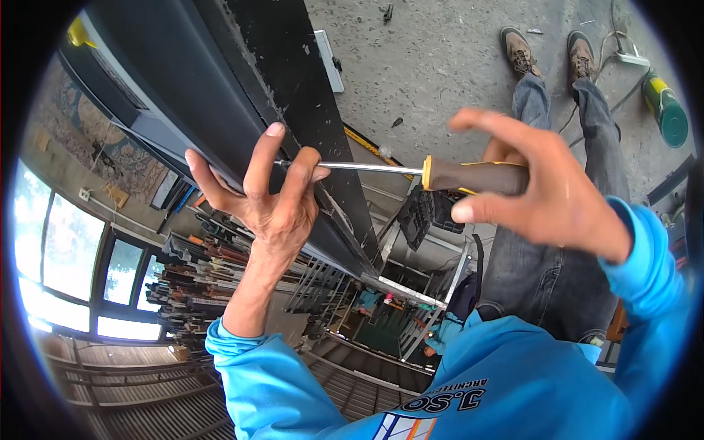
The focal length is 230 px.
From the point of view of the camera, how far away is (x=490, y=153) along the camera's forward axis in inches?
6.15

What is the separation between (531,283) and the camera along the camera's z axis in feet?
0.96

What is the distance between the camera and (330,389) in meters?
3.56

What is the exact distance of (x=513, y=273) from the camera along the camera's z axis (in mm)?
327

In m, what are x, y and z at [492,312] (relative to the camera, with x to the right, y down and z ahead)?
(0.239, 0.173, 0.326)

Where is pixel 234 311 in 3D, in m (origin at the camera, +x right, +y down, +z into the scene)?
(-0.170, 0.129, 0.253)

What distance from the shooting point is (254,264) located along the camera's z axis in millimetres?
242

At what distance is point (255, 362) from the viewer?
23.3 cm

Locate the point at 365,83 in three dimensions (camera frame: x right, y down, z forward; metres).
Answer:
(0.032, -0.658, 0.971)

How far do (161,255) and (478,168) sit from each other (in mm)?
2801

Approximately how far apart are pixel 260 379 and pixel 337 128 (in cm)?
33.0

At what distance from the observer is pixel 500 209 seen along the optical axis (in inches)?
4.94

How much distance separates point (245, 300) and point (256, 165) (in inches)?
7.76

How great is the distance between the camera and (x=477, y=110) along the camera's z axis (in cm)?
12.9

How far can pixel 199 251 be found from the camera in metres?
1.92

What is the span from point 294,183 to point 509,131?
0.523 feet

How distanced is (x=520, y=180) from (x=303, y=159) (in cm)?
16.5

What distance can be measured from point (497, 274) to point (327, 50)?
1.05 m
